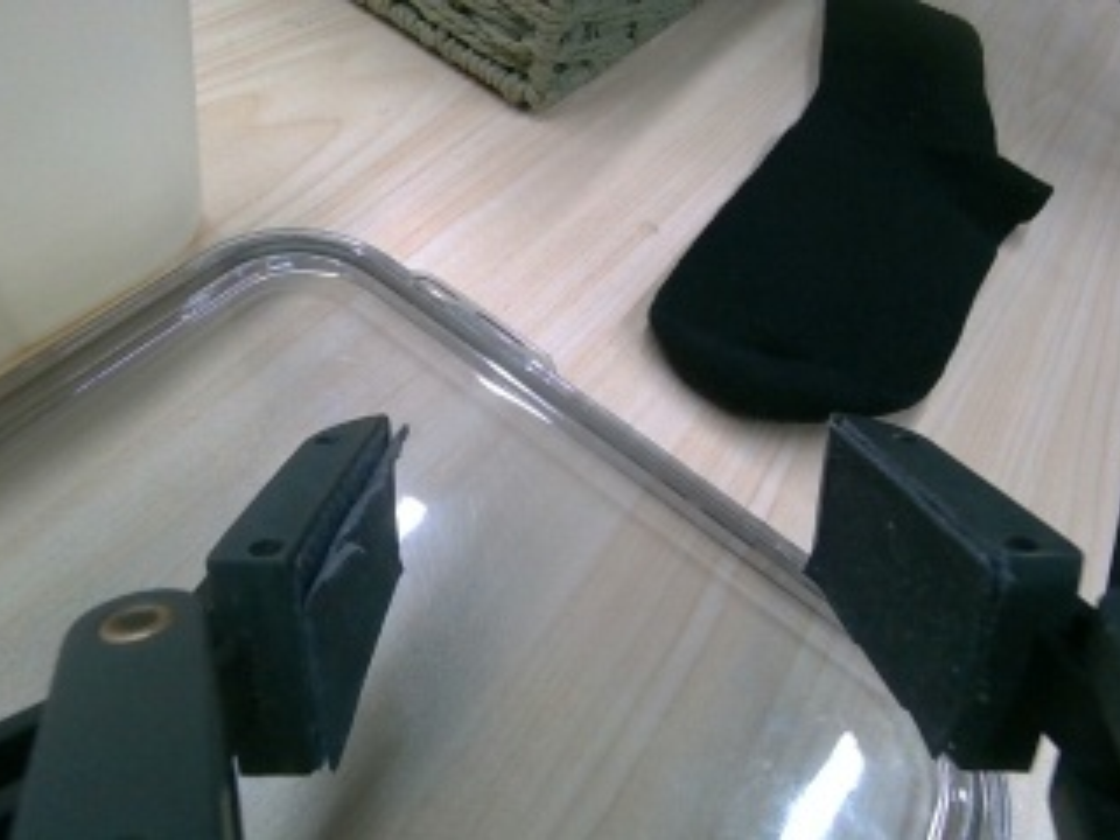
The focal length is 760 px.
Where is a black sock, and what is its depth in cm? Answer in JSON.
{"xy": [820, 288], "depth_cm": 21.7}
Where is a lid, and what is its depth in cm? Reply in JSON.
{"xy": [624, 691], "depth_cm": 14.6}
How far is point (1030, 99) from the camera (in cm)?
32.8
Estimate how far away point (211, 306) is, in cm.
16.9
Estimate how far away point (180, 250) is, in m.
0.172
